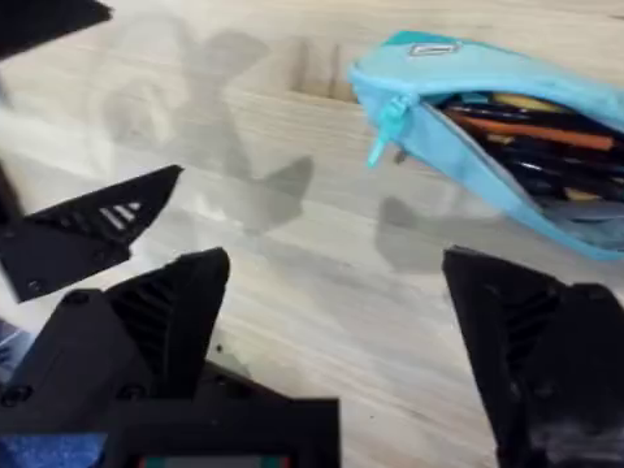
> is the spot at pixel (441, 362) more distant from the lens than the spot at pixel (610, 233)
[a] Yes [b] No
a
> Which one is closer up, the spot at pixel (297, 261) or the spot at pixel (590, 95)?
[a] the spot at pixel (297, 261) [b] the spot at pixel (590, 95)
b
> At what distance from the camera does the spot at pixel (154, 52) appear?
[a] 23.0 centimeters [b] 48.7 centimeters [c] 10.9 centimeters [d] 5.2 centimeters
b
